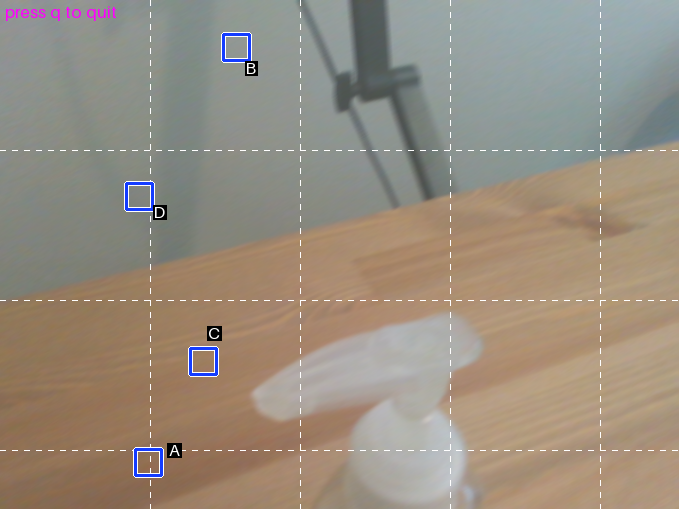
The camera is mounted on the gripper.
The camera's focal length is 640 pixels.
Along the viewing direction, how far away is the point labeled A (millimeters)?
Approximately 317 millimeters.
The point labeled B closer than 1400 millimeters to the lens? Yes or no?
Yes.
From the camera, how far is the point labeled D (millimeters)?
Approximately 815 millimeters.
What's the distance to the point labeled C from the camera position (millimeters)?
Approximately 374 millimeters.
